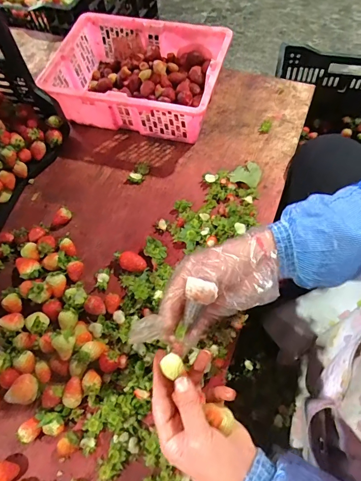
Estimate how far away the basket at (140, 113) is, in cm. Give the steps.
Edge pixels: (52, 57), (214, 86)
Real size ~ 28.9 cm
Size in the image = sqrt((214 - 52)**2 + (86 - 57)**2) = 165 px
Focal length ~ 360 px
Depth = focal length * real size / size in the image = 360 * 28.9 / 165 = 63.1 cm
